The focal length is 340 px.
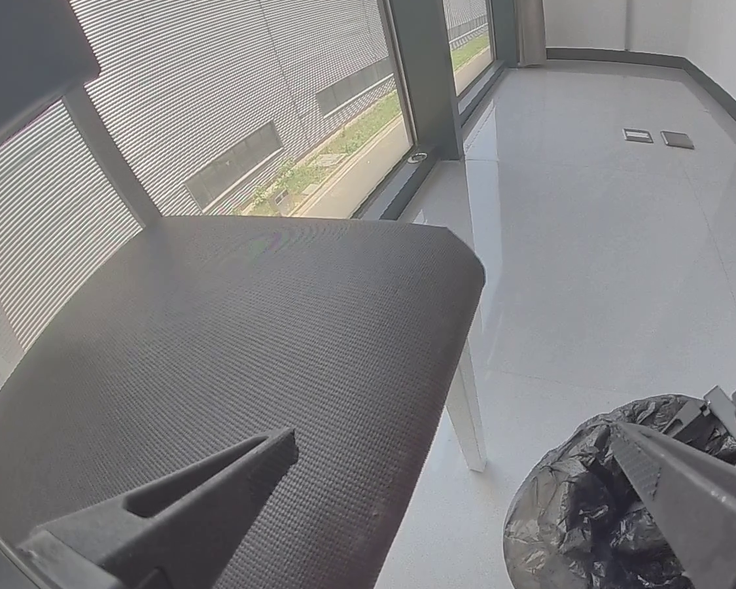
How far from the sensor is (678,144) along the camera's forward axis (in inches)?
33.85

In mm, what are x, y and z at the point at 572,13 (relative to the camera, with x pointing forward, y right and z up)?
(1648, 1372, 2038)

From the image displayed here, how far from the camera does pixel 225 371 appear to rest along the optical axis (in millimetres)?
164

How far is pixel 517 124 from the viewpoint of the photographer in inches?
49.33

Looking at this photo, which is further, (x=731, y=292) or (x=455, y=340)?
(x=731, y=292)

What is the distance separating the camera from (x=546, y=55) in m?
1.953

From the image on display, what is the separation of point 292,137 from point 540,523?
2.625 feet

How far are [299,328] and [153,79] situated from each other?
544 millimetres

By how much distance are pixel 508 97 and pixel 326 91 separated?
1247 millimetres

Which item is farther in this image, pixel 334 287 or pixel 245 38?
pixel 245 38

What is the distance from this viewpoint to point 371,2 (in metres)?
0.809

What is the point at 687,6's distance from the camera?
113.0cm

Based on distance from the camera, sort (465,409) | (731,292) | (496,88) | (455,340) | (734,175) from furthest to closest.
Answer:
(496,88)
(734,175)
(731,292)
(465,409)
(455,340)

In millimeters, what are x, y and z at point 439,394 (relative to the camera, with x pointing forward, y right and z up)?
(138, 29, -42)

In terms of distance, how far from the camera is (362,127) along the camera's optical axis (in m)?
0.925

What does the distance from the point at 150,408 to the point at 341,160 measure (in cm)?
82.6

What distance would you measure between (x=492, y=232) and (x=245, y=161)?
61.5 cm

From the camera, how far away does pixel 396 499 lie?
116 mm

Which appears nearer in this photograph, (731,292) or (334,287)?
(334,287)

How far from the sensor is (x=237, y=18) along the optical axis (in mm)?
523

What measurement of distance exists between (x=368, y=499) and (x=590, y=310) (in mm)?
664

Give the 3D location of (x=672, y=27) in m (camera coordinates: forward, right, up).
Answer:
(1.300, 2.033, 1.887)

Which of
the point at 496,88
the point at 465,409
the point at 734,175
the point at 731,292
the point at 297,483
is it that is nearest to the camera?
the point at 297,483
